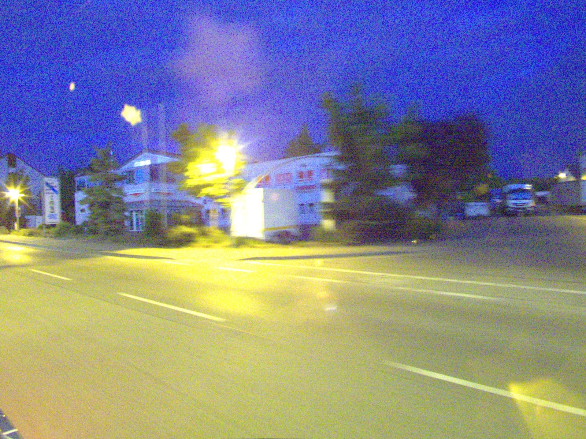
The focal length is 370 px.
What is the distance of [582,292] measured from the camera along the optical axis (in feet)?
22.5

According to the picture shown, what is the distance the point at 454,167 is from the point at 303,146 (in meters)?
53.0

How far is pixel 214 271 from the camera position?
1033cm

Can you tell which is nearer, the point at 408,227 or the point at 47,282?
the point at 47,282

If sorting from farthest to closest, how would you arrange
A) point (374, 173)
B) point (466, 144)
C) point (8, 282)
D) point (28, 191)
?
point (28, 191), point (466, 144), point (374, 173), point (8, 282)

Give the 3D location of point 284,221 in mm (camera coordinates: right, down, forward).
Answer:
(-413, 86, 17160)

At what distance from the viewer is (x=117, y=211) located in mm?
22797

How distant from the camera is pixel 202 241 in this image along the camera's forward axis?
16.4 meters

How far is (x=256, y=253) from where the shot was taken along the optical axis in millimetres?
13527

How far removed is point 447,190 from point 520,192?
94.0 ft

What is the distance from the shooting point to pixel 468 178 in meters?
22.4

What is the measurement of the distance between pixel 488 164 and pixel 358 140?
1023 cm

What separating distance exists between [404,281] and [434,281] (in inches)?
24.6

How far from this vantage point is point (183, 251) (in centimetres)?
1523

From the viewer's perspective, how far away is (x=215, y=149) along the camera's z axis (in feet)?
52.7

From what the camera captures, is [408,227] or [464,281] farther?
[408,227]

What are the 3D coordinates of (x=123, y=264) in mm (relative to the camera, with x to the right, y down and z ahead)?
(-5874, 1515, 12314)

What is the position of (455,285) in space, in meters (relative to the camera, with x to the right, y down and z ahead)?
(3.31, 1.32, 7.70)

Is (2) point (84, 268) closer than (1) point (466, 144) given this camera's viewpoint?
Yes

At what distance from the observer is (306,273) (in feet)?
31.7

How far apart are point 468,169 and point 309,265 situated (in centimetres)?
1381

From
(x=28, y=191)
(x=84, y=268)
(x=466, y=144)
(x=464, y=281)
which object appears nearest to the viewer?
(x=464, y=281)

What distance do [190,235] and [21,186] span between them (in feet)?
171
